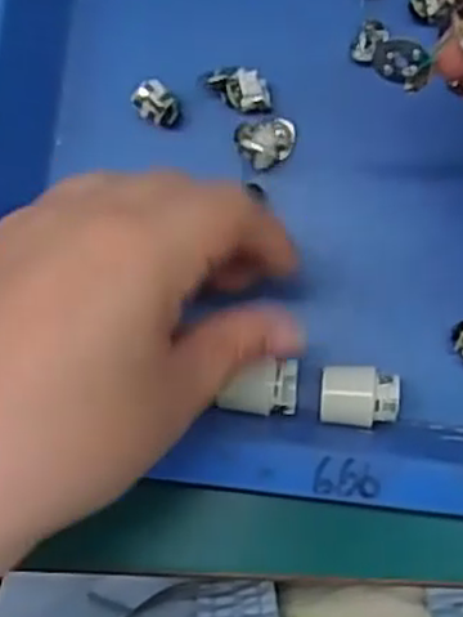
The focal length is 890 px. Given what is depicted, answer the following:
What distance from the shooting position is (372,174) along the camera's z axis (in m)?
0.324

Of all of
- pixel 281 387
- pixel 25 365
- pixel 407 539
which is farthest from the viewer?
pixel 407 539

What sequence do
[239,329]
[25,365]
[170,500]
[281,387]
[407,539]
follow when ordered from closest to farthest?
[25,365] < [239,329] < [281,387] < [170,500] < [407,539]

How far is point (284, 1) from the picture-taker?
33.6 centimetres

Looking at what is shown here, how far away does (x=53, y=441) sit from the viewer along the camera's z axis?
0.210 meters

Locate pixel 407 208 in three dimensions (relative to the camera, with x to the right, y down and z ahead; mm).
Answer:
(64, -37, 322)

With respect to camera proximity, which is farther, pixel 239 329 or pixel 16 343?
pixel 239 329

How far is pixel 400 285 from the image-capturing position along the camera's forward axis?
320mm

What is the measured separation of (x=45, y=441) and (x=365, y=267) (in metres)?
0.153

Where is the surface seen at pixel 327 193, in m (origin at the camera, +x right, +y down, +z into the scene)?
(0.035, -0.042, 0.326)

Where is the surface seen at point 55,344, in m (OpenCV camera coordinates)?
(-0.041, 0.009, 0.211)

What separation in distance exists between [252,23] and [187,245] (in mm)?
140

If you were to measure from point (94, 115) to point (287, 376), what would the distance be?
4.83 inches

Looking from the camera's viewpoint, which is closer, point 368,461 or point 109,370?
point 109,370

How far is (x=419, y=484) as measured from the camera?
0.277m

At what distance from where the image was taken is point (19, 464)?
0.206m

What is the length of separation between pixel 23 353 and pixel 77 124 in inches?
5.91

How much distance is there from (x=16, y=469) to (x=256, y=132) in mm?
158

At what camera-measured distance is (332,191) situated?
32.6 cm

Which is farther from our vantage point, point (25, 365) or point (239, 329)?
point (239, 329)

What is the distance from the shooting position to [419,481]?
0.277 metres

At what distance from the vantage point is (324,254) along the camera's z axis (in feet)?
1.065

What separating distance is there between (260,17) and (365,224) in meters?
0.087
